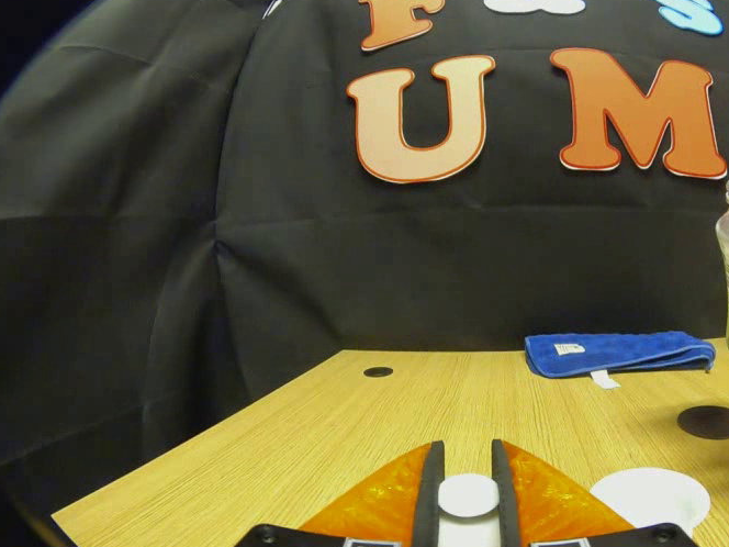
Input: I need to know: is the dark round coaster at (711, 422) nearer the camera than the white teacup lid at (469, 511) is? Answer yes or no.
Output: No
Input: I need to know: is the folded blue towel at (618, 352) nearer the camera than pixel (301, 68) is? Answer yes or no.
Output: Yes
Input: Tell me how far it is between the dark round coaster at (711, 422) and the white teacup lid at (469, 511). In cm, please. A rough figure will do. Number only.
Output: 43
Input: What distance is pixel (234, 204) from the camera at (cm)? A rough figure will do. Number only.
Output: 77
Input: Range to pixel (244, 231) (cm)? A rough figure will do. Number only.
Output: 77
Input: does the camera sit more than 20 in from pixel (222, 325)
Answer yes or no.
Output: Yes
